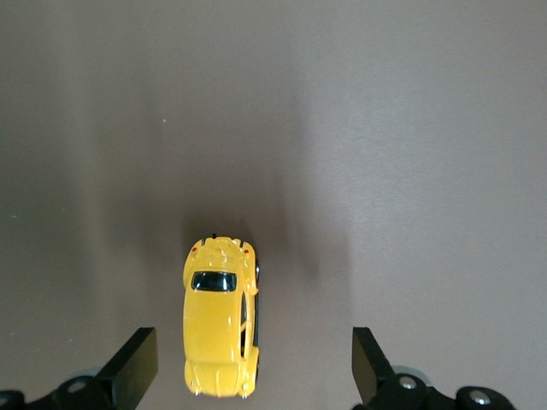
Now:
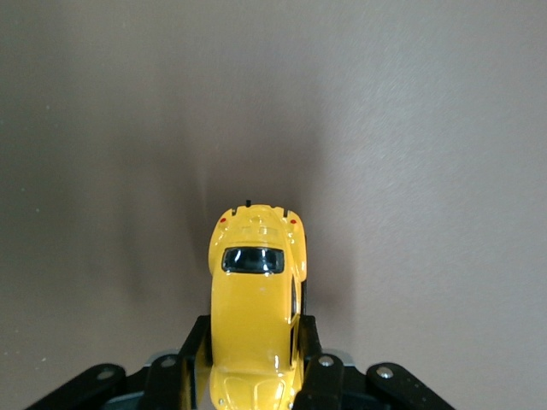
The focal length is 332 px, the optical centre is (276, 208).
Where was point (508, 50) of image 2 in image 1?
[388, 312]
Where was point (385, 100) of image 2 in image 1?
[307, 341]
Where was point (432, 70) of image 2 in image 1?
[338, 323]
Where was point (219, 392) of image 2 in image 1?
moved
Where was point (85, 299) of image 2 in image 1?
out of view
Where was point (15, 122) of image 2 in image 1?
[48, 349]
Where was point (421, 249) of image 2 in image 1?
out of view
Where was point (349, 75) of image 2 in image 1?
[282, 326]
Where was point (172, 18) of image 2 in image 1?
[158, 288]
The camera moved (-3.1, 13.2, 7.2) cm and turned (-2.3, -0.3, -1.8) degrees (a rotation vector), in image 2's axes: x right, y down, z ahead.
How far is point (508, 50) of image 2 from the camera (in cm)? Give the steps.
Match in image 1: (388, 312)
Lens distortion: small
With the camera's turn undone = (388, 312) rotated by (2.3, 0.3, 1.8) degrees = (386, 301)
Disparity in y = 301 - 50 = 251 px
Pixels from centre = 301 - 208 = 93 px
Depth = (focal length · move down - pixels from centre · move ahead) / disparity = (332 · 13.2 - 93 · 7.2) / 251 = (4382.4 - 669.6) / 251 = 3712.8 / 251 = 14.8 cm
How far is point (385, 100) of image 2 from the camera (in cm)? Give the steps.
Match in image 1: (307, 341)
Lens distortion: small
With the camera's turn undone = (307, 341) rotated by (2.3, 0.3, 1.8) degrees = (304, 327)
Disparity in y = 327 - 100 = 227 px
Pixels from centre = 327 - 208 = 119 px
Depth = (focal length · move down - pixels from centre · move ahead) / disparity = (332 · 13.2 - 119 · 7.2) / 227 = (4382.4 - 856.8) / 227 = 3525.6 / 227 = 15.5 cm
